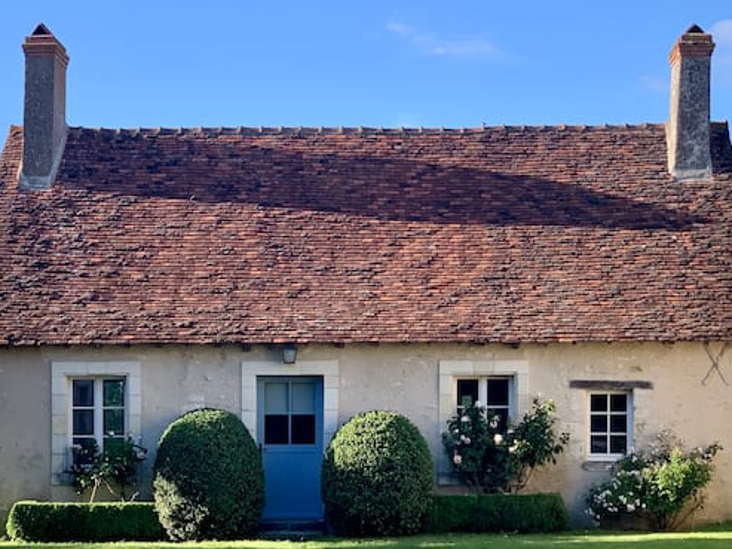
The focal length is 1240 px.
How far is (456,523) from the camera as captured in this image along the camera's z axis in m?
16.0

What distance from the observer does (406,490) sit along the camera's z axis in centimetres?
1538

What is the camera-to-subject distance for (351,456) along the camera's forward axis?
612 inches

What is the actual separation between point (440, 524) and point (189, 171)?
6.88 meters

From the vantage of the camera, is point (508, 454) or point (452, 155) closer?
point (508, 454)

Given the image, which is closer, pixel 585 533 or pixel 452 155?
pixel 585 533

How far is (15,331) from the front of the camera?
16678 millimetres

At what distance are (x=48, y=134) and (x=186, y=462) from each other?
617 centimetres

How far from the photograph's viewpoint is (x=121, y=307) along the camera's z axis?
55.9 ft

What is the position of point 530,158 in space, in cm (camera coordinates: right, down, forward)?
(258, -183, 1949)

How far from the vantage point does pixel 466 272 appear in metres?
17.7

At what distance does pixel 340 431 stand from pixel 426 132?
595 cm

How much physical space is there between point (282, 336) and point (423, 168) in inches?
164

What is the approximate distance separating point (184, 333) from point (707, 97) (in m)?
8.64

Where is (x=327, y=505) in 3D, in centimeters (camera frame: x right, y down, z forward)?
(-49, 296, 1585)

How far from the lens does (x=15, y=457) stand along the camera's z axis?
16752 mm

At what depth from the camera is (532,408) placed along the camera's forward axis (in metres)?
16.9

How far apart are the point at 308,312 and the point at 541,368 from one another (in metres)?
3.28

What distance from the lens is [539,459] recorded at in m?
16.6

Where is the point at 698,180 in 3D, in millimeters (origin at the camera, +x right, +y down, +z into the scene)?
(5056, -1434, 18949)
